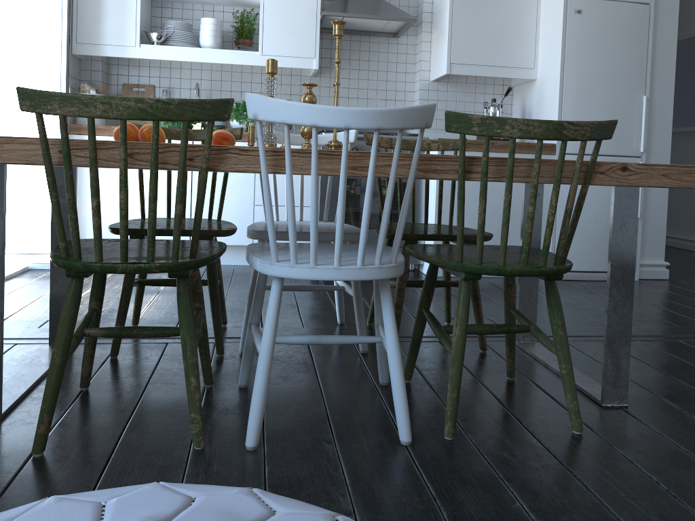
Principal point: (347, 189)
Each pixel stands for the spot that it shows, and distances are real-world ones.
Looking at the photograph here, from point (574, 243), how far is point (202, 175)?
10.1 feet

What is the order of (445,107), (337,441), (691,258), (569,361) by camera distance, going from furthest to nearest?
(691,258) > (445,107) > (569,361) > (337,441)

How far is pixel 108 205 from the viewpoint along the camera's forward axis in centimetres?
376

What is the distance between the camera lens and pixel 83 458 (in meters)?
1.34

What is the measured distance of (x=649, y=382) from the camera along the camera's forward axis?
1.99 meters

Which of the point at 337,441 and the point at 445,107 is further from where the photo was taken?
the point at 445,107

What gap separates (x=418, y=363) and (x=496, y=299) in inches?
48.5

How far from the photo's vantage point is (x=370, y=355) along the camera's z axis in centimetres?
217

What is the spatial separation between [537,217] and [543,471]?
1.15m

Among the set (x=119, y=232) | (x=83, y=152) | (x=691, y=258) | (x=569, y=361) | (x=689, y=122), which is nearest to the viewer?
(x=83, y=152)

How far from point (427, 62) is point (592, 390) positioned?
298cm

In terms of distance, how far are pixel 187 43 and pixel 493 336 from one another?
278 centimetres

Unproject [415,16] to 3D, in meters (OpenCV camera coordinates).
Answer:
(0.51, -1.30, 4.51)

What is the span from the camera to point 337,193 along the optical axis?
3815 mm

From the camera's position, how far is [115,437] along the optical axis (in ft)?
4.77

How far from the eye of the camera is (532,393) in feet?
6.06

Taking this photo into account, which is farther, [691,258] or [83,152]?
[691,258]

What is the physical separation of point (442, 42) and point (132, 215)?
7.76 ft

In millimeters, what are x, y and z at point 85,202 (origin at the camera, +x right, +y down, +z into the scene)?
(-1637, 83, 3739)

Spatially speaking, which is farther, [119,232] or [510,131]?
[119,232]

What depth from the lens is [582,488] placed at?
1298mm

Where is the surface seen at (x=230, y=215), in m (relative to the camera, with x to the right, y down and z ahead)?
(-0.76, 0.17, 3.87)

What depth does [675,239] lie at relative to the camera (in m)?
5.95
